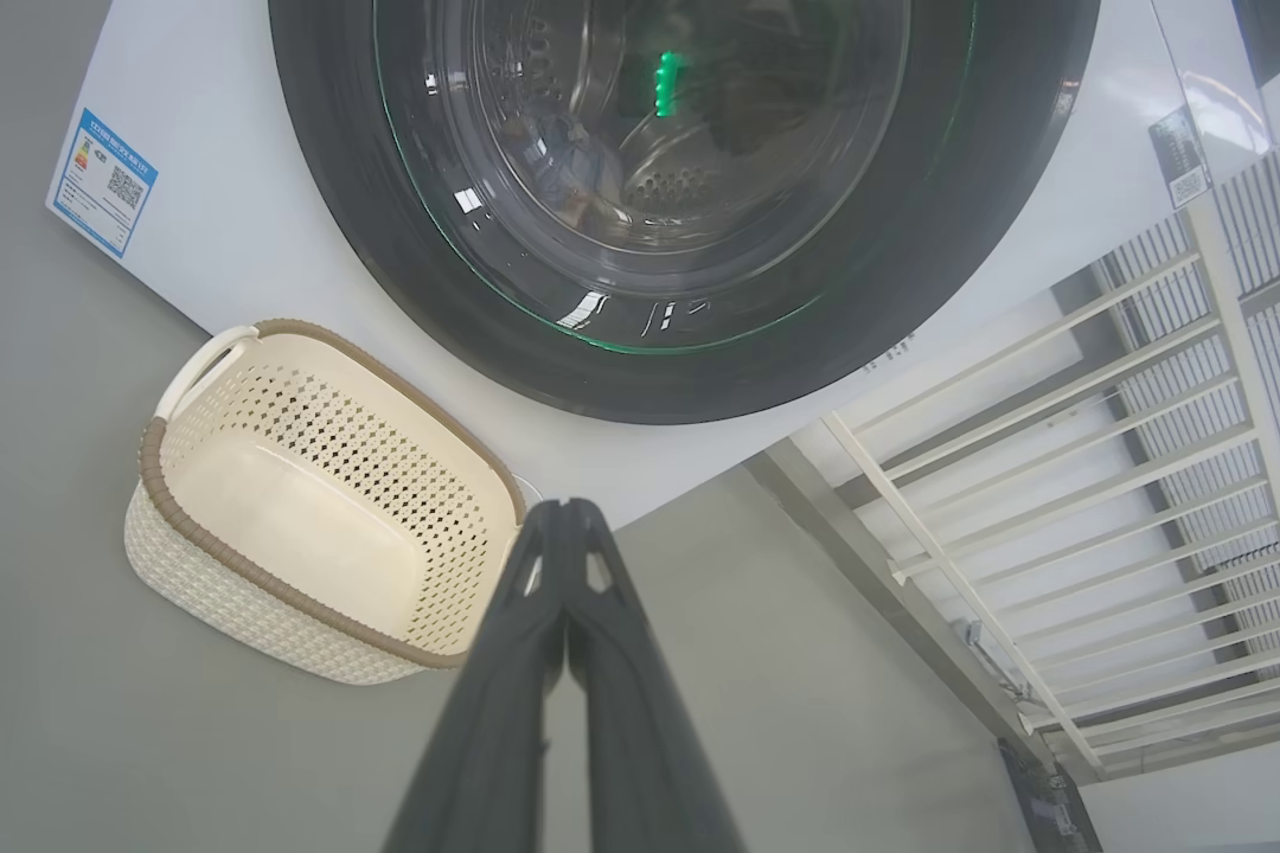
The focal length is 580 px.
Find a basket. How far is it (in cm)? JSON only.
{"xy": [325, 511], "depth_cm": 52.7}
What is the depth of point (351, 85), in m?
0.347
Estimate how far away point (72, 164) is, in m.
0.422
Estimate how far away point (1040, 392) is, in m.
1.364
